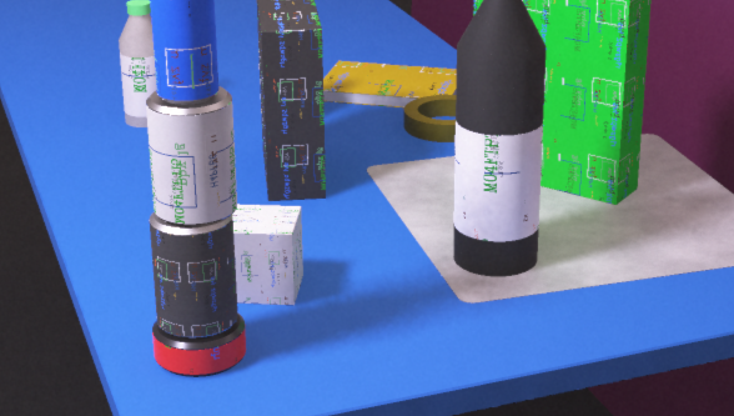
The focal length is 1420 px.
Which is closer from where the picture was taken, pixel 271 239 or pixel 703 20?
pixel 271 239

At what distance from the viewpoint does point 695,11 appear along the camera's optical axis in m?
2.029

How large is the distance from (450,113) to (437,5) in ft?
3.671

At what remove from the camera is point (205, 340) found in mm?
1273

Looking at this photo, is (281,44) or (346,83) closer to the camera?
(281,44)

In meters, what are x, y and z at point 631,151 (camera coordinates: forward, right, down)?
(1.613, 0.300, -0.064)

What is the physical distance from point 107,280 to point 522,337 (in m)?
0.432

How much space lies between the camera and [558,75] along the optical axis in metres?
1.598

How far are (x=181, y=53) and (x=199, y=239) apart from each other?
0.167 m

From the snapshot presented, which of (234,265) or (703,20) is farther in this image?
(703,20)

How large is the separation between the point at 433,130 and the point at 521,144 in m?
0.400

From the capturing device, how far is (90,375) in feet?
8.553

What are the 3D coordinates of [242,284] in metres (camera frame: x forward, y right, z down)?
(1.400, -0.123, 0.075)

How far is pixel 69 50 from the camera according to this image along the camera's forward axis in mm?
2155

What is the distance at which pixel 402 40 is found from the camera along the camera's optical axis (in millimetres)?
2183

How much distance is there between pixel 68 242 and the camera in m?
1.539

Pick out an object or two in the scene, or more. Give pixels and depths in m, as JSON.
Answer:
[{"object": "box", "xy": [583, 39], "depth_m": 1.564}, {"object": "can", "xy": [194, 277], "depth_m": 1.245}, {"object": "bottle", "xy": [137, 61], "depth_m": 1.816}]

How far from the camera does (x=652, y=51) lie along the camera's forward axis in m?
2.160
